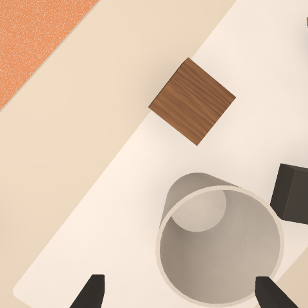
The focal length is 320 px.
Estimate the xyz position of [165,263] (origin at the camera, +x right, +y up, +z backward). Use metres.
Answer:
(0.009, -0.080, -0.233)

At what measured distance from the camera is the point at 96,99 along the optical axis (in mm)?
302

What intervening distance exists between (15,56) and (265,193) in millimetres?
945

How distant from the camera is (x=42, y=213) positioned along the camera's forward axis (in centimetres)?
31.8

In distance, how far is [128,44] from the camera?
0.29 metres

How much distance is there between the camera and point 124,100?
302mm

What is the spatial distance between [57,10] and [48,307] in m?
0.91

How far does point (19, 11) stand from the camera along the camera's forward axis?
3.256 feet

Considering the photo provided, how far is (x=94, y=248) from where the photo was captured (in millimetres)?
325

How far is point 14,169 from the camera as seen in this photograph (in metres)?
0.31

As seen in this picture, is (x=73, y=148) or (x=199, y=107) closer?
(x=199, y=107)

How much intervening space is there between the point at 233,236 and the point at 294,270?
0.10 m

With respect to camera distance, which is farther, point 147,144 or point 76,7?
point 76,7

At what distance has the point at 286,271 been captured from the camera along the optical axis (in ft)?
1.10

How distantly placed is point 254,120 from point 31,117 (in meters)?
0.21

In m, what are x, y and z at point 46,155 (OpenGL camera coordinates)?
(-0.102, -0.002, -0.309)

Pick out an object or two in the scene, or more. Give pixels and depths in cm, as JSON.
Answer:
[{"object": "block", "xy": [191, 101], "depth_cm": 25.5}, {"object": "cup", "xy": [216, 241], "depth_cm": 29.8}]

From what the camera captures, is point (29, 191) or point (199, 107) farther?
point (29, 191)
